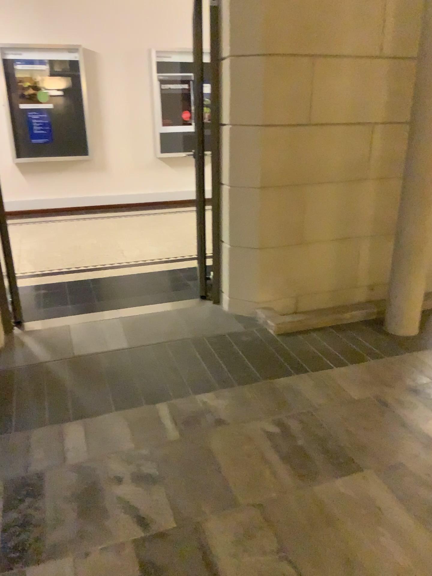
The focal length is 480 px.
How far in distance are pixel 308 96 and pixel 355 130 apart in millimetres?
433

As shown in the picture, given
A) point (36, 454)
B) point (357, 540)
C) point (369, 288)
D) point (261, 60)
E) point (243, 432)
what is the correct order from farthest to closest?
point (369, 288), point (261, 60), point (243, 432), point (36, 454), point (357, 540)

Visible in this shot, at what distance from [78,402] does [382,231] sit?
246cm

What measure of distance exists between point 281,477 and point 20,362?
1.68 meters

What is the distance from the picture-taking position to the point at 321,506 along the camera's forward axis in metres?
1.81

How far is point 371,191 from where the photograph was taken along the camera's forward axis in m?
3.43

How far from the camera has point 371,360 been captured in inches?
113

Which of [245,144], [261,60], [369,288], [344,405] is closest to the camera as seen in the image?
[344,405]

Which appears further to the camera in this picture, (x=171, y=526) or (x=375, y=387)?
(x=375, y=387)

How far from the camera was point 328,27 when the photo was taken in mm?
2916

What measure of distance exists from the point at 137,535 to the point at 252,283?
1.95m

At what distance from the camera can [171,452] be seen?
2.10 meters

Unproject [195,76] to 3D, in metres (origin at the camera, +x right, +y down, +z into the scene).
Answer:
(-0.13, -1.39, 3.22)

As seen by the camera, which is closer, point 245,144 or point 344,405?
point 344,405

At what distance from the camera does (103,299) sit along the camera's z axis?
12.3ft

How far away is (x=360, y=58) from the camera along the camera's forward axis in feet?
10.0

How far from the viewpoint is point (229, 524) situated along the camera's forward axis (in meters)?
1.74

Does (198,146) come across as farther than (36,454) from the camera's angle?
Yes

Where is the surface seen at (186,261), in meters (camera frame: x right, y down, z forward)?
(-0.28, -0.20, 4.70)

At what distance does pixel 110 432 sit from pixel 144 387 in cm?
39

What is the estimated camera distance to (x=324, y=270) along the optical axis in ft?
11.5

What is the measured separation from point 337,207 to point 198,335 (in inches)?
52.6

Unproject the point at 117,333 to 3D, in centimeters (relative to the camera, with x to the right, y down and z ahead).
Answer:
(-65, 34, 318)
